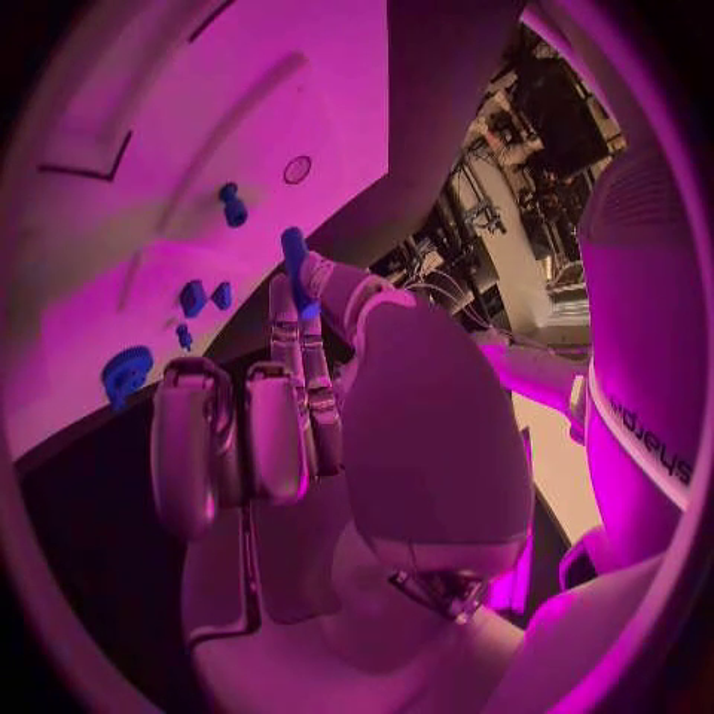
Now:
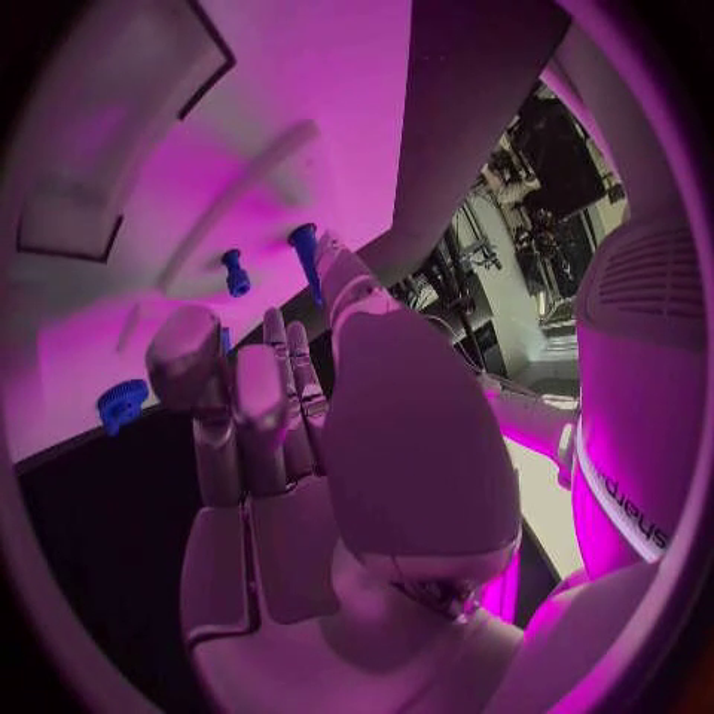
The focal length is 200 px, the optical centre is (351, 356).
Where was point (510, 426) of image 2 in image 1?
[518, 381]
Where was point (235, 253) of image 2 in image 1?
[232, 187]
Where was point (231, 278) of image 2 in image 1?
[228, 208]
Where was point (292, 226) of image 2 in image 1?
[287, 158]
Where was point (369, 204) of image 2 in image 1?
[364, 142]
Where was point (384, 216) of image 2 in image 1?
[379, 159]
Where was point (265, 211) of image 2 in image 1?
[261, 141]
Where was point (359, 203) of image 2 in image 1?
[353, 139]
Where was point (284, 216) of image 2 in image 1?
[280, 147]
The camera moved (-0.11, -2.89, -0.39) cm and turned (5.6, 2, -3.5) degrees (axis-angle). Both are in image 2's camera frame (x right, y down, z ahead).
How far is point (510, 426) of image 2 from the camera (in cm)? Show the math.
In image 1: (518, 381)
Lens distortion: too large to triangulate
Depth by eye ≈ 35.4 cm
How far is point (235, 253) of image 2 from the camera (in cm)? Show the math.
In image 1: (232, 187)
Lens distortion: too large to triangulate
Depth by eye ≈ 10.0 cm
